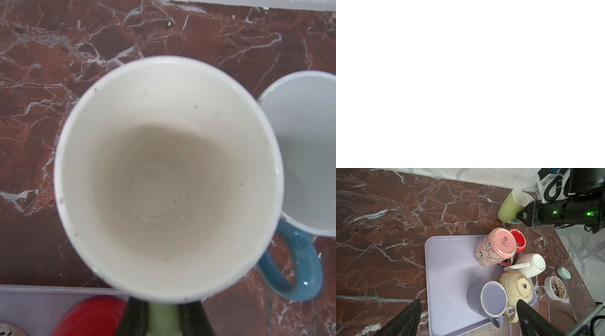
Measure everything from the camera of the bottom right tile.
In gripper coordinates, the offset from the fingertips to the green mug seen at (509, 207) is 15.2 cm right, 6.8 cm up and 32.3 cm forward.
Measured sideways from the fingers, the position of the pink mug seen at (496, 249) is 6.9 cm right.
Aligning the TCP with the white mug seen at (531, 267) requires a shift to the right.
